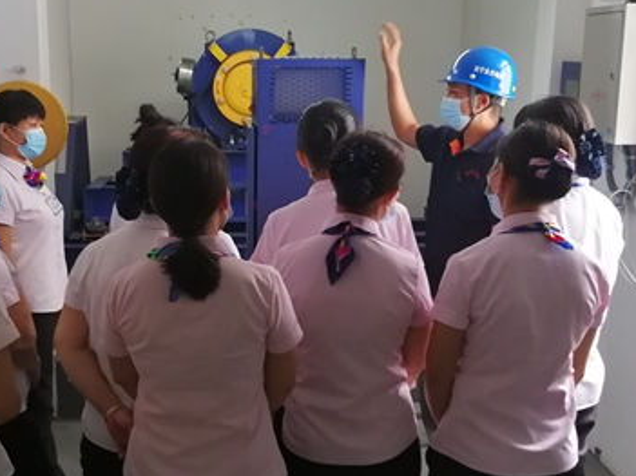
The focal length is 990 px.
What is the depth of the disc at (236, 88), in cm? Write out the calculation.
Edge pixels: (250, 49), (239, 126)
Physical span ≈ 38.5 cm
Span in the image = √((250 - 239)² + (126 - 49)²) = 78 px
Depth = focal length · physical span / span in the image = 990 · 38.5 / 78 = 488.7 cm
